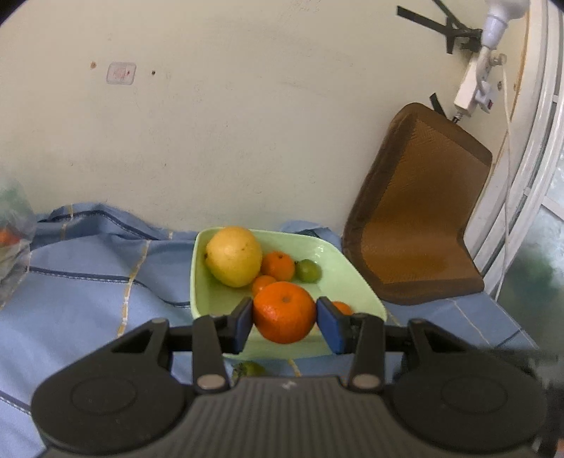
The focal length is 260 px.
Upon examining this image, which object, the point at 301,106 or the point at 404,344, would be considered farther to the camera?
the point at 301,106

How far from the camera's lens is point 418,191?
1.331 ft

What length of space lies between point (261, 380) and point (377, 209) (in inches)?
15.24

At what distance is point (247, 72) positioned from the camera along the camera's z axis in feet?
0.83

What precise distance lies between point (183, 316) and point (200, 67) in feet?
0.87

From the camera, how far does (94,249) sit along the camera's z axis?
24.8 cm

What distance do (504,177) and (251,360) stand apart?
680mm

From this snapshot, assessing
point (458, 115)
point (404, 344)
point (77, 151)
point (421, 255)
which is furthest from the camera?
point (421, 255)

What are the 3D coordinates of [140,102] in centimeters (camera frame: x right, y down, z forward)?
(-16.6, -15.7, 23.0)

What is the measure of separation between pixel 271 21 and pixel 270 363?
1.180 feet

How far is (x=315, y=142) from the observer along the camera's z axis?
332mm

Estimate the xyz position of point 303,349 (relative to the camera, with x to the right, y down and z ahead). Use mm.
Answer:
(12, 90, 206)

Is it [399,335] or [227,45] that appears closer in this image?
[399,335]

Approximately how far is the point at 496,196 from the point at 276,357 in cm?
64.1

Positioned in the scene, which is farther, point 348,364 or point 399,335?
point 348,364

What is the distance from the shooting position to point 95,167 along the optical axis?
248mm

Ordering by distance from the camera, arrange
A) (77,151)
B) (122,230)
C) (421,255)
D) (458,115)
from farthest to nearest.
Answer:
(421,255) → (458,115) → (122,230) → (77,151)

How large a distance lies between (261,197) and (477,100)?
0.39m

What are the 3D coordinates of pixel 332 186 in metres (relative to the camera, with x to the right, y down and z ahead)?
(0.065, -0.082, 0.379)

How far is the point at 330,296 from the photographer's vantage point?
1.024ft

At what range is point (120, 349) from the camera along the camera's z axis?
69 millimetres

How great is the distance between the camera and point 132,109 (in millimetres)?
231

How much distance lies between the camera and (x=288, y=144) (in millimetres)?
323
